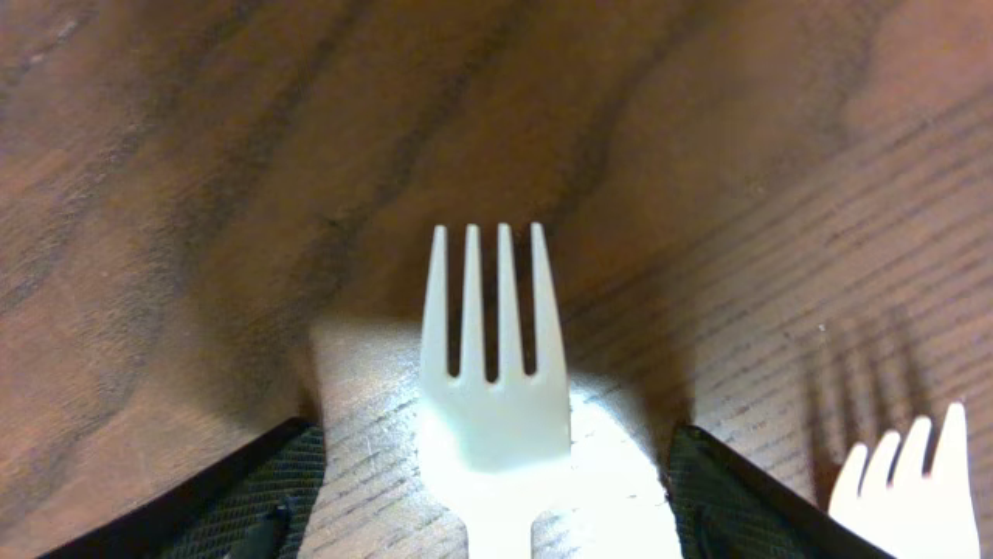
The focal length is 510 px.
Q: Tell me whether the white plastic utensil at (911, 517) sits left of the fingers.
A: no
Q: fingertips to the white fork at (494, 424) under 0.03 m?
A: yes
